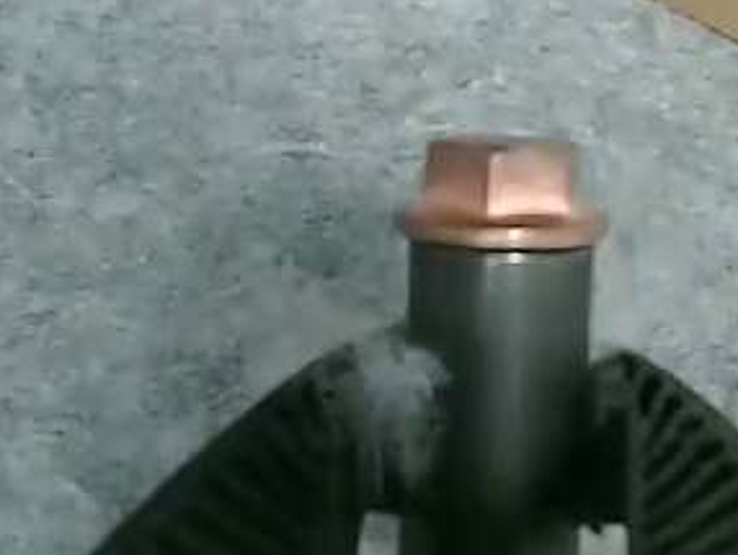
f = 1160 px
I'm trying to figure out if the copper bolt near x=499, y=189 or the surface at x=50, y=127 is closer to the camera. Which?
copper bolt near x=499, y=189
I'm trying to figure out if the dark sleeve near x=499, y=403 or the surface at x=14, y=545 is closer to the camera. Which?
dark sleeve near x=499, y=403
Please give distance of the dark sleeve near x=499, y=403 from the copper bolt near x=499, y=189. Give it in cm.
1.9
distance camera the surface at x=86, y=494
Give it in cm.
20.6
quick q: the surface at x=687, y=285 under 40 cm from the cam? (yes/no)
yes
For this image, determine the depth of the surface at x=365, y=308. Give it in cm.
22.4
